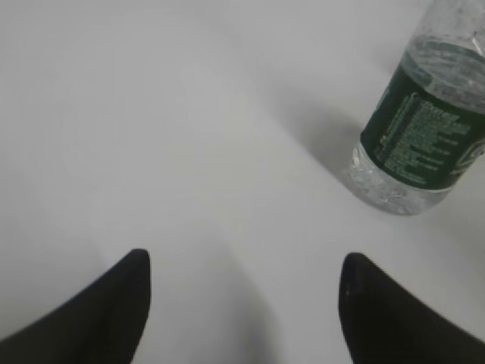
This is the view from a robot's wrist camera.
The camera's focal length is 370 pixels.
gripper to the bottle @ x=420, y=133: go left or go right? right
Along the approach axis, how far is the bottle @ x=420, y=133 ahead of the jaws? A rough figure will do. 5 cm
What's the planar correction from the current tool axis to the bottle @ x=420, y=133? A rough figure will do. right by 7 cm, up by 3 cm
